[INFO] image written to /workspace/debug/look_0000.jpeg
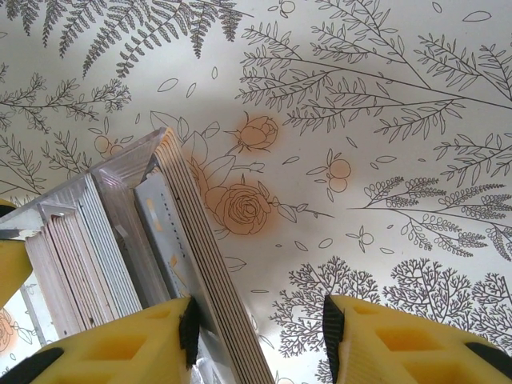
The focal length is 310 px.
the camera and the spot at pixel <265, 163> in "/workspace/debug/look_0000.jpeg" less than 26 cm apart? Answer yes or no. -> yes
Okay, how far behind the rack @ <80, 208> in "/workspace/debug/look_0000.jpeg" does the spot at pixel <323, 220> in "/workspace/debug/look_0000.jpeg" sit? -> approximately 5.0 cm
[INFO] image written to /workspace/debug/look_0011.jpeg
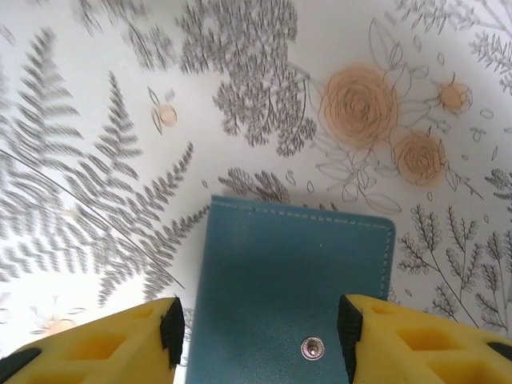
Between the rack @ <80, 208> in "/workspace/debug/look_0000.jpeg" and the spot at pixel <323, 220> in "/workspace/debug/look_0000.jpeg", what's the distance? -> approximately 10.7 cm
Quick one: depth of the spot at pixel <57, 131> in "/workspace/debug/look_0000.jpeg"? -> approximately 17.8 cm
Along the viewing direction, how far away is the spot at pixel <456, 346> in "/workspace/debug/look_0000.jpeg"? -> approximately 6.1 cm
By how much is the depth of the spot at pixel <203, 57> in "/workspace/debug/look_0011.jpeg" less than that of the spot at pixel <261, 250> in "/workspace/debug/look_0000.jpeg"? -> 2.4 cm
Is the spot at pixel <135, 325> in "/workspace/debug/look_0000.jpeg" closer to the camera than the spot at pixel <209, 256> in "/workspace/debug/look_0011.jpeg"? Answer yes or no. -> yes
